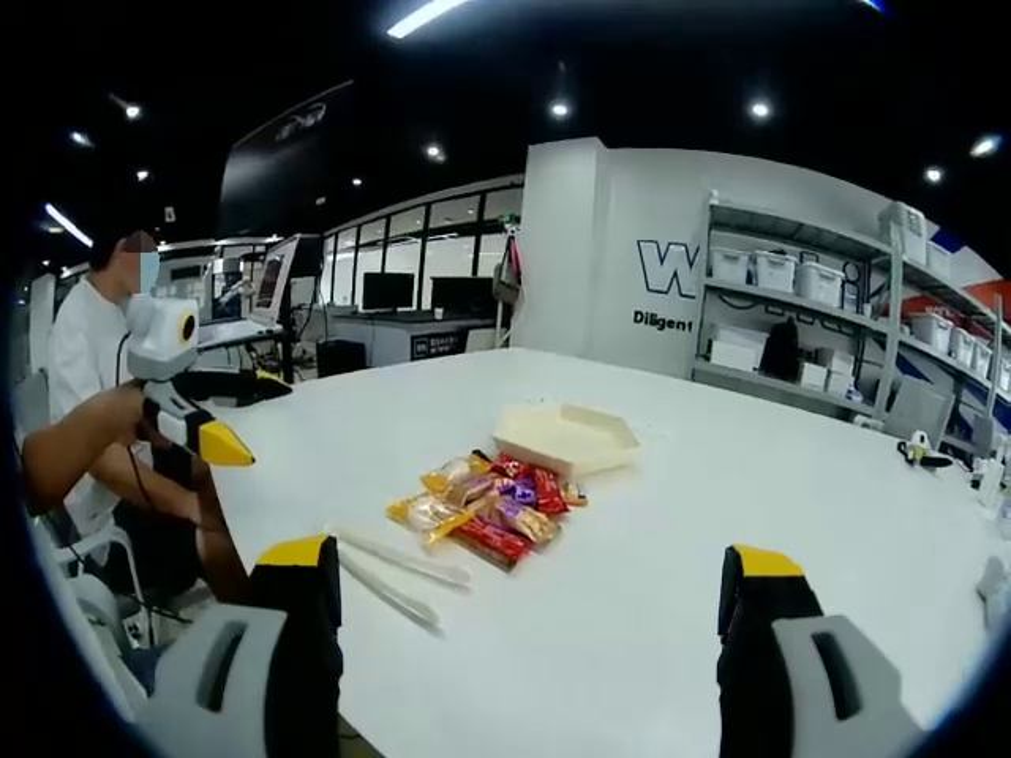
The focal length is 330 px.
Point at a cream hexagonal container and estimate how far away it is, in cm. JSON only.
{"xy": [566, 438], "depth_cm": 48.9}
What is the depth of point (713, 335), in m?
2.097
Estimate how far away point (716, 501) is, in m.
0.347
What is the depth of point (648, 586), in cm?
22.3
